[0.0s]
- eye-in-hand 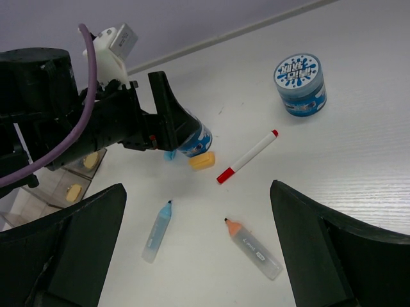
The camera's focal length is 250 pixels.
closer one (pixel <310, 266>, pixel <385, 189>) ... pixel <310, 266>
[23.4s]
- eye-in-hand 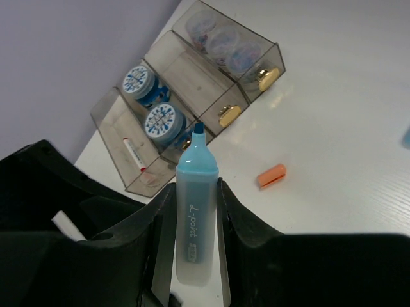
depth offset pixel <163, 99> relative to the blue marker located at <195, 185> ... 355 millimetres
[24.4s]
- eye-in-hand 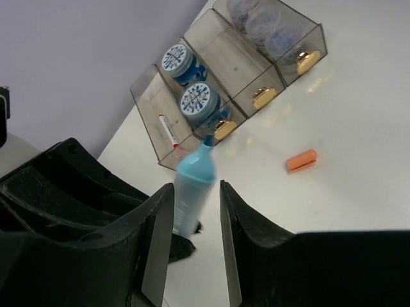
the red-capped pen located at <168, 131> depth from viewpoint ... 522 millimetres
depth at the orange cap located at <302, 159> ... 342 millimetres
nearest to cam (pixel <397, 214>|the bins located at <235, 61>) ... pixel <397, 214>
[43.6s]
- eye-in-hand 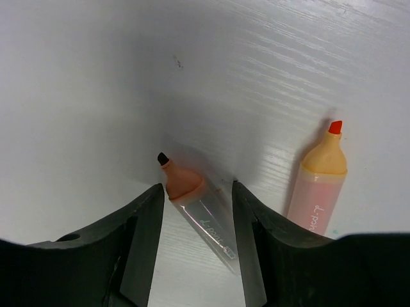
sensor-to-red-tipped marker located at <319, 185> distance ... 131 millimetres
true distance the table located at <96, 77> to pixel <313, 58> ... 103 millimetres
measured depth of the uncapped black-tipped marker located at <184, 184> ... 140 millimetres
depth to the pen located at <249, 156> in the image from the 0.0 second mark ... 403 millimetres
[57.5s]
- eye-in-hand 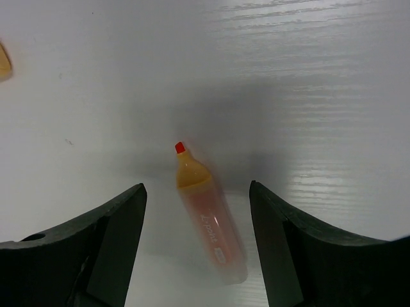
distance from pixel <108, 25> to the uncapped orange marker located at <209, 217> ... 128 millimetres
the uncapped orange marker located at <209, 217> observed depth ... 161 millimetres
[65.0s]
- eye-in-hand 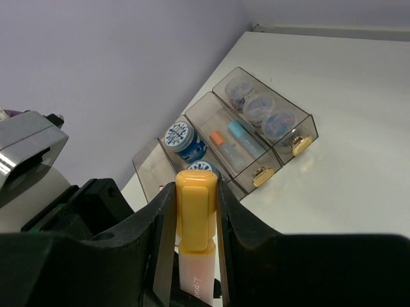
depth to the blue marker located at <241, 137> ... 497 millimetres
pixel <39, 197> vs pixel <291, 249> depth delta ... 119 millimetres
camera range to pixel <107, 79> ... 533 millimetres
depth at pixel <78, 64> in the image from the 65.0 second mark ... 487 millimetres
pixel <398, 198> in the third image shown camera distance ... 287 millimetres
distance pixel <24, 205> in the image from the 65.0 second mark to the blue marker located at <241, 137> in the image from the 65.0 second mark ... 400 millimetres
